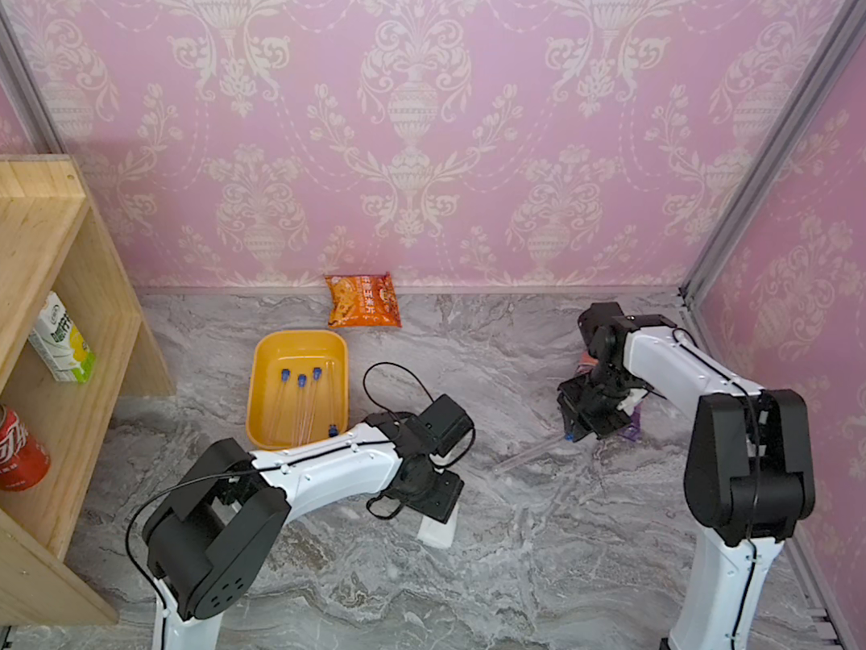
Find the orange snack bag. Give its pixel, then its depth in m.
(369, 299), 1.166 m
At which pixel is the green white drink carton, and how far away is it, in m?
(68, 359), 0.786 m
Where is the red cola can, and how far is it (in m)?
(5, 452), 0.662 m
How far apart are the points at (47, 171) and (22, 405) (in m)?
0.315
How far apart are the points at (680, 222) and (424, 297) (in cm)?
50.6
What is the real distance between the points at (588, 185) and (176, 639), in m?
0.946
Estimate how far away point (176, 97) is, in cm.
94.3
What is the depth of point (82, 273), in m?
0.838
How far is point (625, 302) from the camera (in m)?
1.212
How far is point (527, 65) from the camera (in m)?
0.904
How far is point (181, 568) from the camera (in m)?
0.494
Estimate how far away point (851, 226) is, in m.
0.874
